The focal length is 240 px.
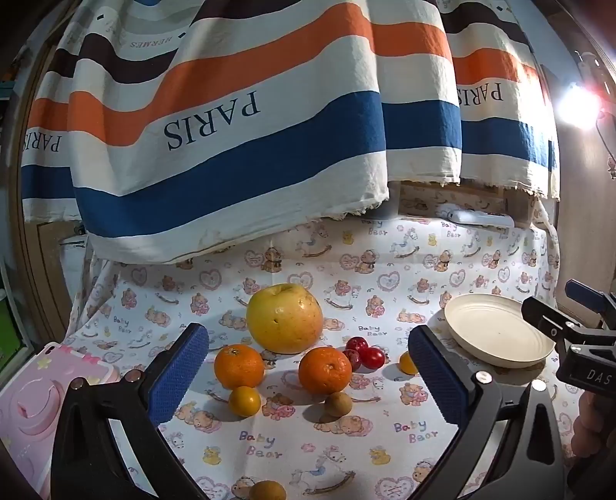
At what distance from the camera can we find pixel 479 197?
0.430 metres

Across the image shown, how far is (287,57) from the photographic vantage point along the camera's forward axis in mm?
206

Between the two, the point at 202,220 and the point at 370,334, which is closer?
the point at 202,220

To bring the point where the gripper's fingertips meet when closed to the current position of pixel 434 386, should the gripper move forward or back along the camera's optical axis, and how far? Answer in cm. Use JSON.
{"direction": "back", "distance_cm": 5.7}

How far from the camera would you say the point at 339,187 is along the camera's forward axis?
20.7 cm

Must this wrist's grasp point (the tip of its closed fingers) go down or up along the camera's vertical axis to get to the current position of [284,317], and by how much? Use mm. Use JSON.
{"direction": "down", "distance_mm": 28}

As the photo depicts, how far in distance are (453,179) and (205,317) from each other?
0.393 m

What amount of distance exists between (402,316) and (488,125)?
0.353 meters

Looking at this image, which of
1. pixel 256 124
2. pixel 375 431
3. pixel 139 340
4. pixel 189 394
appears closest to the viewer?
pixel 375 431

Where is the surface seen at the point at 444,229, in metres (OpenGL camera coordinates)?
(0.212, 0.042, -0.317)

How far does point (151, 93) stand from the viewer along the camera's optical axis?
0.752 ft

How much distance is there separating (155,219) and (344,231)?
24.4 centimetres

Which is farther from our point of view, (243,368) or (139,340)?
(139,340)

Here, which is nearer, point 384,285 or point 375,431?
point 375,431

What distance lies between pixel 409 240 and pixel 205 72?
359mm

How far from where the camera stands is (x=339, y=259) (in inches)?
12.74

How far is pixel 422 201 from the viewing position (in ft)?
1.368

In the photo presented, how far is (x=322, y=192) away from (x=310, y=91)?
11.6 cm

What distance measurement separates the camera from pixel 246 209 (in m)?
0.247

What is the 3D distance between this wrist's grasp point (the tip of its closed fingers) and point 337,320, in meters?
0.212

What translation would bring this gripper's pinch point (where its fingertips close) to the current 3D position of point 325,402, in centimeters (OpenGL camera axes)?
(1.7, -9.2, -4.6)

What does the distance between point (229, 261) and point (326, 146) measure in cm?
20.4

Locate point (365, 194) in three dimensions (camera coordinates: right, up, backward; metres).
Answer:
(0.052, 0.055, -0.201)

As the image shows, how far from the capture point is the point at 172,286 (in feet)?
1.040

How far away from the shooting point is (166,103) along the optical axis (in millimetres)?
197

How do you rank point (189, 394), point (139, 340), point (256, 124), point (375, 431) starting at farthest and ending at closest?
point (139, 340) → point (256, 124) → point (189, 394) → point (375, 431)

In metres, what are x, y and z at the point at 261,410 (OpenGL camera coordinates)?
(-0.041, -0.141, -0.181)
